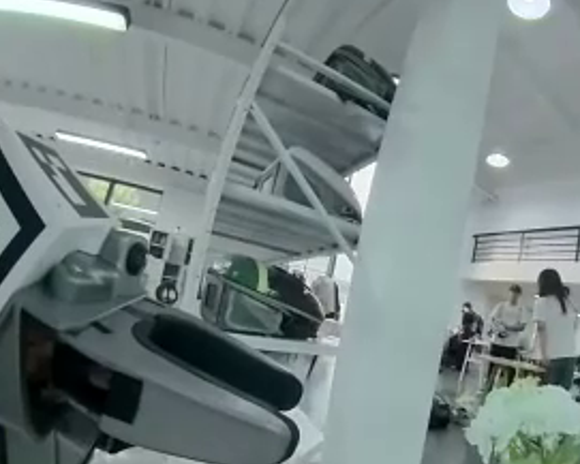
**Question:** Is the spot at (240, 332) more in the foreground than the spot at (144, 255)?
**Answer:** no

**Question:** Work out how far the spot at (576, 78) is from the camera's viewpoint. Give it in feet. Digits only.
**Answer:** 14.3

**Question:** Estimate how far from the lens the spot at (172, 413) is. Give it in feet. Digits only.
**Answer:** 0.4

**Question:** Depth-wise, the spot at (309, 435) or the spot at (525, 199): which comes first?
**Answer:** spot at (309, 435)

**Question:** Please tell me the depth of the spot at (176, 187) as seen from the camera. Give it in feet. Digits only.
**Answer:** 19.8

